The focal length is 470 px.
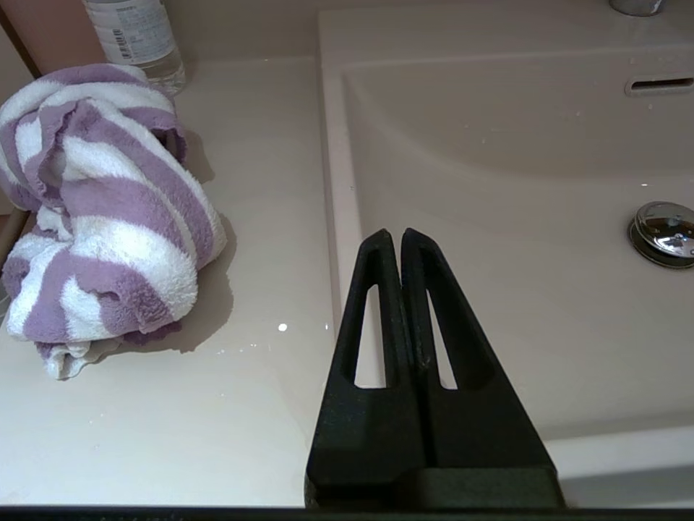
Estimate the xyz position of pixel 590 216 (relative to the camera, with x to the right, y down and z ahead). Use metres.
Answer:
(0.215, -0.039, 0.411)

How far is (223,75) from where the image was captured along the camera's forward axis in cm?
50.4

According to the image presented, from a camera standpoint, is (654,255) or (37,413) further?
(654,255)

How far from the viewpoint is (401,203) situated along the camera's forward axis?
1.311ft

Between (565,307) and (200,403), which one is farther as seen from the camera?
(565,307)

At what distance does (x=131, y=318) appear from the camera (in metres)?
0.244

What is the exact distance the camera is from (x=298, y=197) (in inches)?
14.94

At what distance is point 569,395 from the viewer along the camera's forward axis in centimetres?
30.0

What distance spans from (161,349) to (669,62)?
0.469 m

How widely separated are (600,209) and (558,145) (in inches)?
2.89

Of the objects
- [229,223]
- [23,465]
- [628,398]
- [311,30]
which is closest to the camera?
[23,465]

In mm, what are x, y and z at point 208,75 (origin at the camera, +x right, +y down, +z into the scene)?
(-147, -196, 504)

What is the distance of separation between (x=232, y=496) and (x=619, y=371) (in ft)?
0.851

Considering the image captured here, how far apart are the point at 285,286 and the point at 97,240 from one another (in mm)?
118

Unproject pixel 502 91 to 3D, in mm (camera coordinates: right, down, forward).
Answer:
(140, -152, 423)

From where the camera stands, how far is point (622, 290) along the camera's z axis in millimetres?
360

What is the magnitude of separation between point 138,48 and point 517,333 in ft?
1.351

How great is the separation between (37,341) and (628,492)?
31.0 cm

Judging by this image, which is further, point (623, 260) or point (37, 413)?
point (623, 260)

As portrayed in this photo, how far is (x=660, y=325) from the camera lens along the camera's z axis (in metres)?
0.339

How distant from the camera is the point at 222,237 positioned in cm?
32.3

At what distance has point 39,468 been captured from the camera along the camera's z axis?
0.241 m

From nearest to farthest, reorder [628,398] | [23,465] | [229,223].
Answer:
1. [23,465]
2. [628,398]
3. [229,223]
